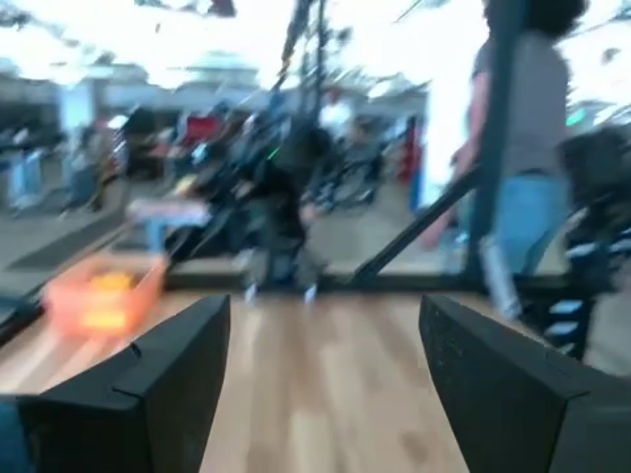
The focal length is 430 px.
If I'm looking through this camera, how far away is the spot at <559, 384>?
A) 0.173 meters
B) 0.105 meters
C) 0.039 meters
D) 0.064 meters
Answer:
D) 0.064 meters
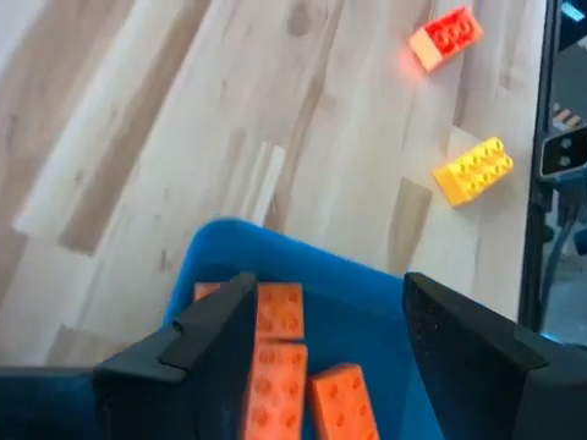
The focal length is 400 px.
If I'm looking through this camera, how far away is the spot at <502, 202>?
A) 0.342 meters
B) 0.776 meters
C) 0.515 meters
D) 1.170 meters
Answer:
A) 0.342 meters
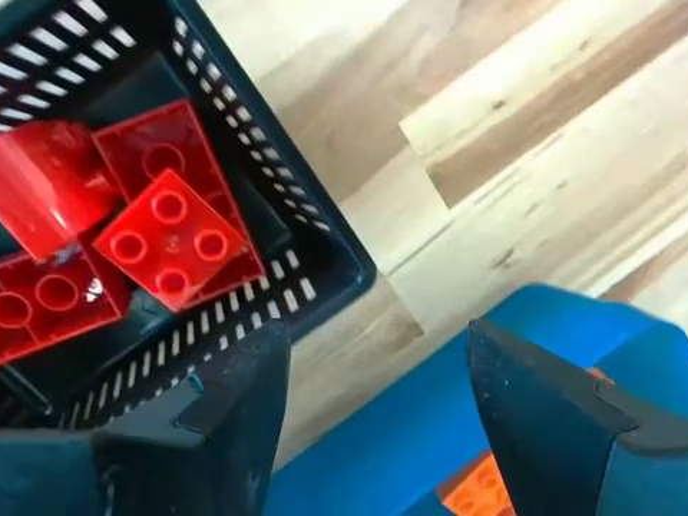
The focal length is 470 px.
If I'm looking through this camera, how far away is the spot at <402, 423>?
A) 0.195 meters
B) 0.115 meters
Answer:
A) 0.195 meters
